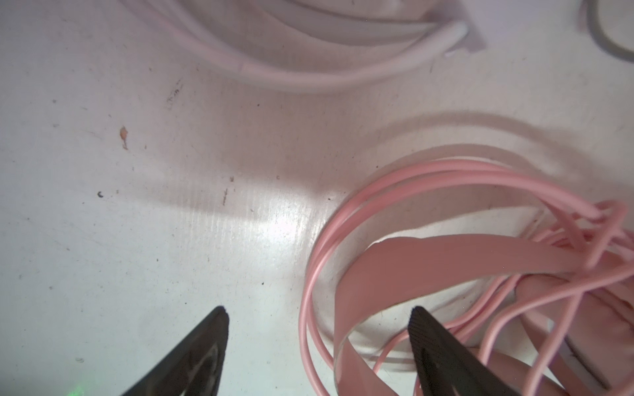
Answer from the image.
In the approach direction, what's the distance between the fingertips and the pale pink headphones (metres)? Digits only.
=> 0.012
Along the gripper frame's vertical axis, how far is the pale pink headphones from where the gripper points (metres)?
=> 0.015 up
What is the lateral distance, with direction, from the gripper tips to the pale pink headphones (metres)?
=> 0.112 to the right
